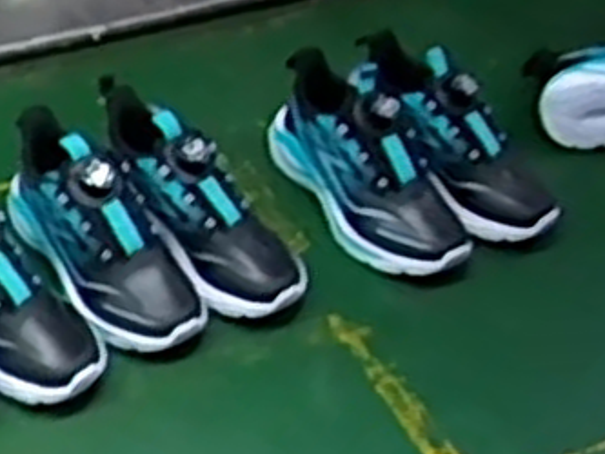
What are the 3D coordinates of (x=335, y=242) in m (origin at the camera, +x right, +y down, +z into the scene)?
(0.028, 0.013, 1.083)

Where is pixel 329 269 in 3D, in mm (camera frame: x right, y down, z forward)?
(23, 36, 1068)

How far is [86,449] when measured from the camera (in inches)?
37.21

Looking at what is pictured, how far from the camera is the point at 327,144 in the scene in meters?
1.077

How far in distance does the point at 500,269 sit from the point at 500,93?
19.9cm

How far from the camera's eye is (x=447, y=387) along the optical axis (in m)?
1.071

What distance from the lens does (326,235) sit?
109.2 centimetres

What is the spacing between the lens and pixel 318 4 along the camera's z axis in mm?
1359

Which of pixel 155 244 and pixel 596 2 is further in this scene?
pixel 596 2

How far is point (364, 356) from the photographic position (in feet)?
3.298

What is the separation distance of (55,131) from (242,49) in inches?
12.73

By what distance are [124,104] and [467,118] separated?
0.959ft

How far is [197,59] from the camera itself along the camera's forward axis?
1267mm

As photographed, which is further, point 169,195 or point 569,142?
point 569,142

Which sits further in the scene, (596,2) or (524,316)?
(596,2)

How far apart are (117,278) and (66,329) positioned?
2.41 inches

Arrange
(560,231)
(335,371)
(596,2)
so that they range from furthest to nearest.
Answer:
(596,2)
(560,231)
(335,371)

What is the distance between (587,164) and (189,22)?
1.349ft

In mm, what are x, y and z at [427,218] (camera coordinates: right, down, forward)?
(105, -7, 1069)

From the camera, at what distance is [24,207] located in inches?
41.01

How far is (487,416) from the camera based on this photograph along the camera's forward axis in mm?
1073

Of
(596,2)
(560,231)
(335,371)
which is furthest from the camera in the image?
(596,2)

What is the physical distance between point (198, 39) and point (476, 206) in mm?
353
